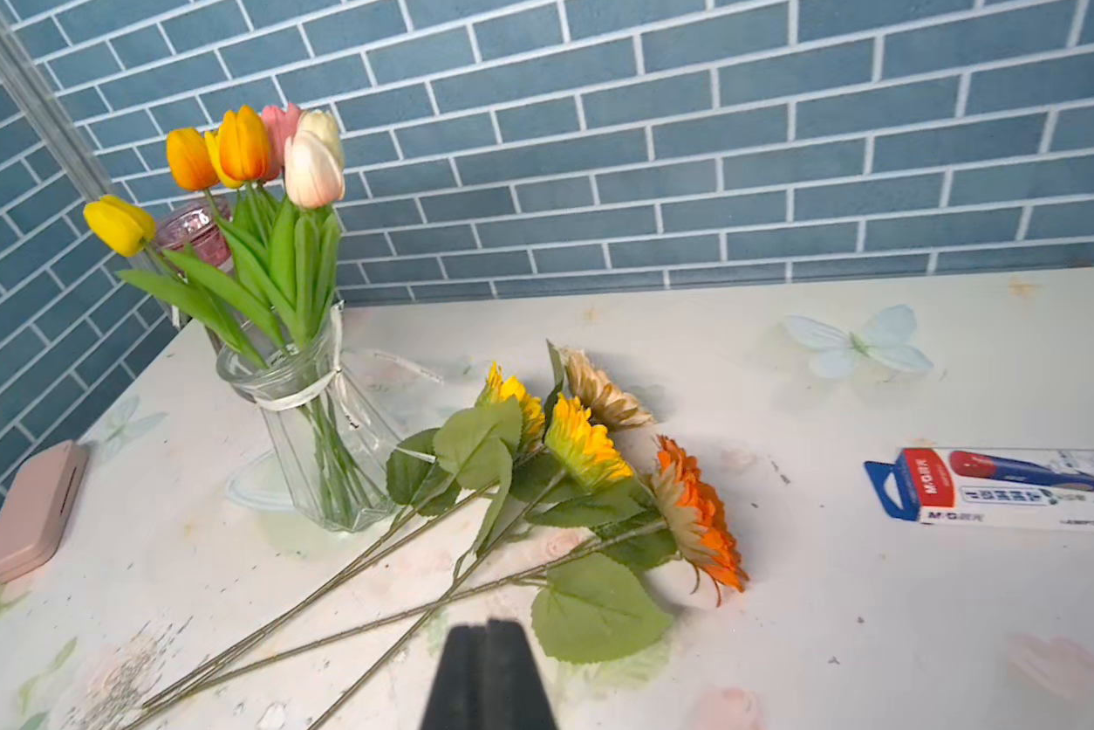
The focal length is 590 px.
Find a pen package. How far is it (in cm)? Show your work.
Location: (1076, 490)
Endpoints: (1080, 531), (1085, 448)
Span in the image = sqrt((1085 - 1080)^2 + (531 - 448)^2) = 83 px
Real span ≈ 5.5 cm
Depth = focal length * real span / span in the image = 590 * 5.5 / 83 = 39.1 cm
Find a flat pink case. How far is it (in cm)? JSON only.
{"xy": [33, 512], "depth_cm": 63.6}
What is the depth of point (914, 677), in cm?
33.8
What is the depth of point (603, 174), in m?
0.63
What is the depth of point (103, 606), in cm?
54.9
